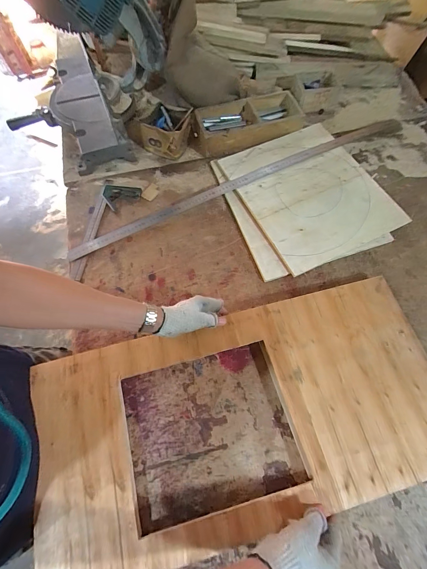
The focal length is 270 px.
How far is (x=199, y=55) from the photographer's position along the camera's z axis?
753mm

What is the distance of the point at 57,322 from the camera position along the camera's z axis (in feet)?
1.332

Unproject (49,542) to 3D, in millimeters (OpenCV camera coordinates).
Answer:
(-251, 394, 420)

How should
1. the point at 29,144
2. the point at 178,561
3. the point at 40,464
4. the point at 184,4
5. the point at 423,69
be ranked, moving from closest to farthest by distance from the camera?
the point at 178,561, the point at 40,464, the point at 184,4, the point at 423,69, the point at 29,144

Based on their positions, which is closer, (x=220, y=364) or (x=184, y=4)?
(x=220, y=364)

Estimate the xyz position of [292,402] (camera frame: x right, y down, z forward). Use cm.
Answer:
(14.4, 21.4, 49.9)

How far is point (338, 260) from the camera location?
630mm

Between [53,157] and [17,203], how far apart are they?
1.136 feet

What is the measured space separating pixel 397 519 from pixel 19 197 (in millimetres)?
2052

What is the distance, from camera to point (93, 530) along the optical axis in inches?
16.73

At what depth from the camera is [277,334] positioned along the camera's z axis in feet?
1.768

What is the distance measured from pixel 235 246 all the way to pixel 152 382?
0.352 metres

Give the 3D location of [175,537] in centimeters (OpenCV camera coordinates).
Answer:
(-5.9, 39.1, 42.4)

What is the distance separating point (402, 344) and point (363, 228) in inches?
10.41

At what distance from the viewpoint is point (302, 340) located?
0.534 m

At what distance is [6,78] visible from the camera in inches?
76.46

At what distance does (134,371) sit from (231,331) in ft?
0.650

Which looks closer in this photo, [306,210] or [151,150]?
[306,210]

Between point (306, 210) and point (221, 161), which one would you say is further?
point (221, 161)

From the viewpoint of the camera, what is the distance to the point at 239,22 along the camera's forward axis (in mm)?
777

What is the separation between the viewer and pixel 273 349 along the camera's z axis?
532 millimetres

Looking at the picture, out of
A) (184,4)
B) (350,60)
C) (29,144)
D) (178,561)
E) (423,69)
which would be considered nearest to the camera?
(178,561)

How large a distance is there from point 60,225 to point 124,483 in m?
1.452
